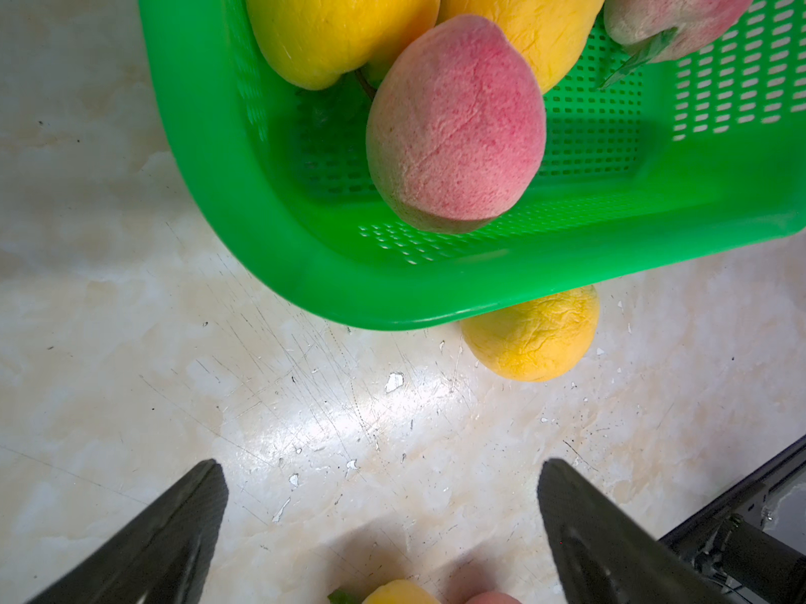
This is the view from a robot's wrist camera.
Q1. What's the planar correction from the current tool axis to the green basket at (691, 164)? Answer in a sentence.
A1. The move is 24.4 cm right and 5.2 cm up.

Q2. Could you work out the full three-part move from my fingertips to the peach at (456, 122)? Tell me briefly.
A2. Looks like 2.6 cm right, 8.4 cm up and 6.0 cm forward.

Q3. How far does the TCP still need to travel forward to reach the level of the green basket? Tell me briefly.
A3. Roughly 21.2 cm ahead of the tips.

